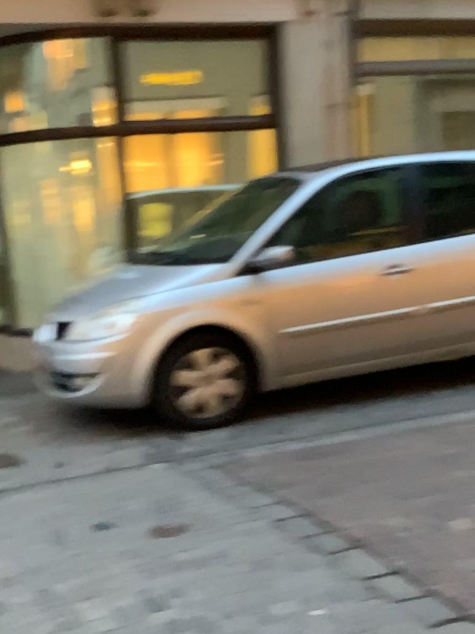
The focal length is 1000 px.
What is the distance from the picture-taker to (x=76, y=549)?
398cm

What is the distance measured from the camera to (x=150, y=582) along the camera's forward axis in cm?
359

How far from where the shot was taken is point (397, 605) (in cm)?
331

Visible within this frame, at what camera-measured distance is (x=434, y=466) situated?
15.6 ft

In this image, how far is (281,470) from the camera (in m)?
4.88

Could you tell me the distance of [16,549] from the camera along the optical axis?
13.2 ft
